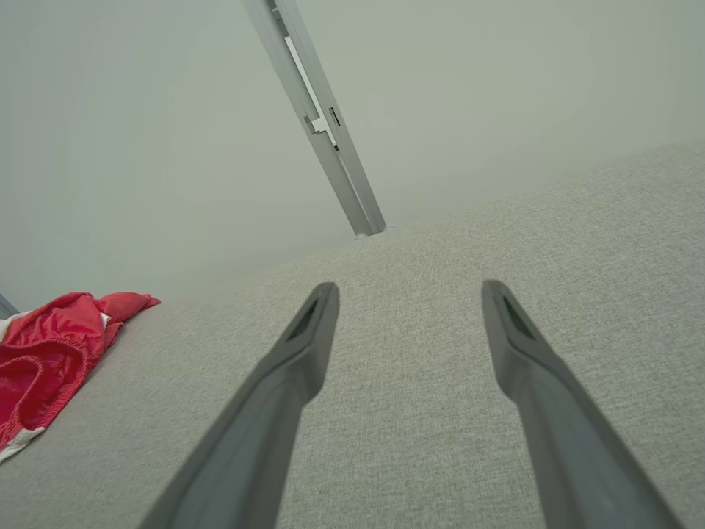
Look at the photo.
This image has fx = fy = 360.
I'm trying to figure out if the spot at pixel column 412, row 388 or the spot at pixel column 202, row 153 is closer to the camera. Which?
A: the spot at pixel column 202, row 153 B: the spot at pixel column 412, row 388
B
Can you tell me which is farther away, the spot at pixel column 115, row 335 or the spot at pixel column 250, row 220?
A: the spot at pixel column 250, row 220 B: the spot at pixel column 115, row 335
A
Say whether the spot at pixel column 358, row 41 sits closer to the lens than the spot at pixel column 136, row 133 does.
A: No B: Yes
B
